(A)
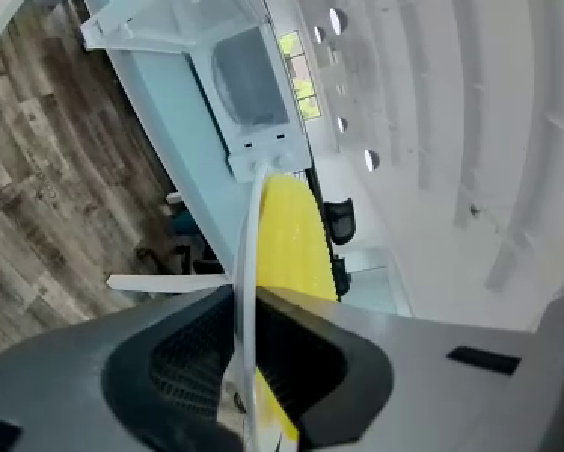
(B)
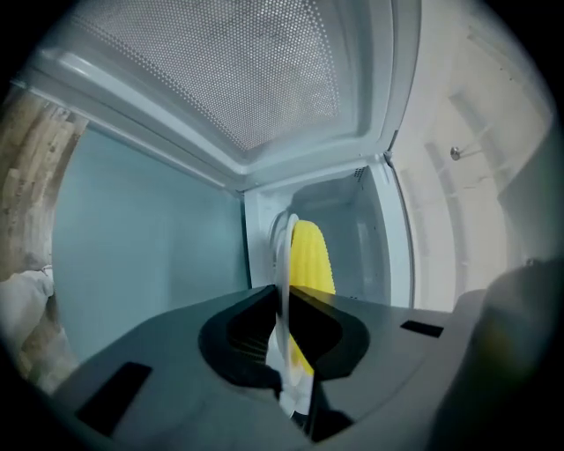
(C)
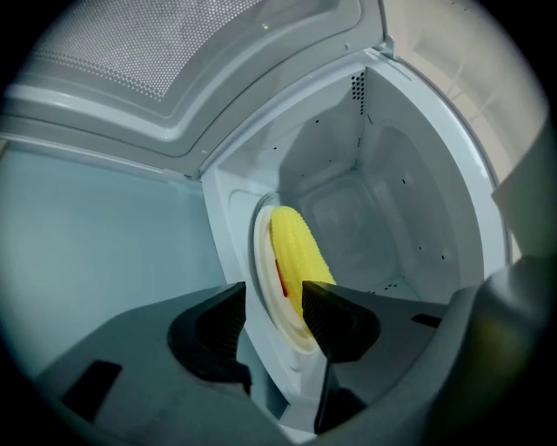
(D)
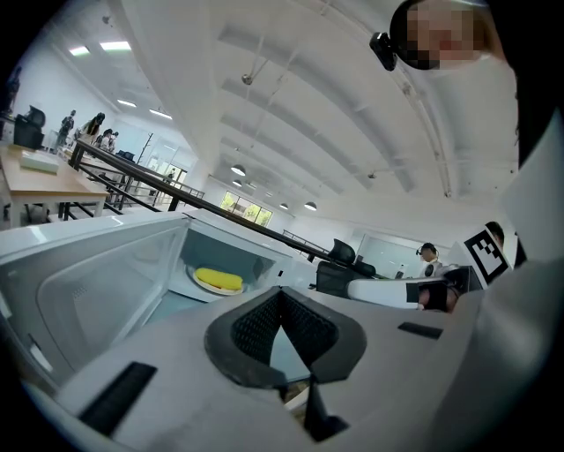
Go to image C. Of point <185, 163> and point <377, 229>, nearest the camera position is point <185, 163>.
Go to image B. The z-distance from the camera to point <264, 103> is 0.1 metres.
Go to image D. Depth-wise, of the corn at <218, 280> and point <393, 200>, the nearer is the corn at <218, 280>.
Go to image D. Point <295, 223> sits 6.5 metres from the camera.
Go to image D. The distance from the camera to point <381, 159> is 2.9 metres.
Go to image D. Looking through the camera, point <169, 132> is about 3.1 metres away.
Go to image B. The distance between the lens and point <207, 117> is 0.1 metres.
